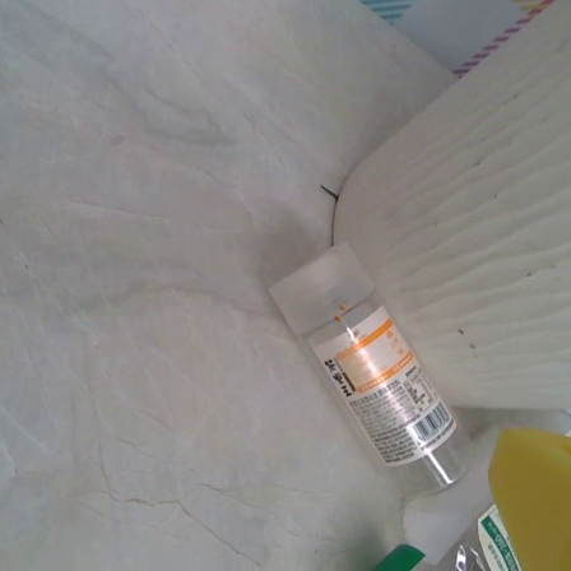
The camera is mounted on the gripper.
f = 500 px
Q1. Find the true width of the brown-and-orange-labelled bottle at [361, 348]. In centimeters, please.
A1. 5.0 cm.

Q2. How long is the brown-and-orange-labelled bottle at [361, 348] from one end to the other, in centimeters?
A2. 15.2 cm.

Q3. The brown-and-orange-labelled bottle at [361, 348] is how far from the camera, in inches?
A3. 11.1 in.

